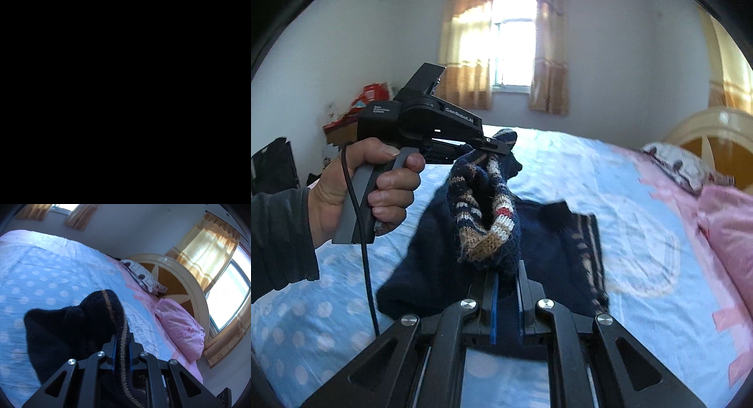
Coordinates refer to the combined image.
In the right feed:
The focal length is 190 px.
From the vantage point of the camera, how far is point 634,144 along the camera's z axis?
1680mm

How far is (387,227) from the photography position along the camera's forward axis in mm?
146

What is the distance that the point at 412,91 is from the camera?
0.419 feet

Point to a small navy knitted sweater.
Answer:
(451, 251)

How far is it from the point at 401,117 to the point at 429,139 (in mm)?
37

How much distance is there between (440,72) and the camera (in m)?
0.143

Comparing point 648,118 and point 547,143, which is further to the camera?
point 648,118

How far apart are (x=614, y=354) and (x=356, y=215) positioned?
0.169 m

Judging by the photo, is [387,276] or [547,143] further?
[547,143]

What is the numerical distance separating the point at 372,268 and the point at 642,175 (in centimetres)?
85.4

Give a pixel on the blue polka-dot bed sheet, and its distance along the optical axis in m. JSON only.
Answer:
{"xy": [580, 176], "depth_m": 0.525}

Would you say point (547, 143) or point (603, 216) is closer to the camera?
point (603, 216)

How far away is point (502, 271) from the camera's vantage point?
0.335ft

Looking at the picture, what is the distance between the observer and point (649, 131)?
4.812ft

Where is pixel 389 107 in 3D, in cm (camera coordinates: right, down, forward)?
(-8.9, -8.4, 11.3)

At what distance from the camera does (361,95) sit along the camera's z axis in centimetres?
152.1

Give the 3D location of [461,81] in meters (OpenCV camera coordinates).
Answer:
(-0.484, -1.537, 1.783)

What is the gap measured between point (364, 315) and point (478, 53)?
2387 mm

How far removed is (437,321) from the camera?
69mm
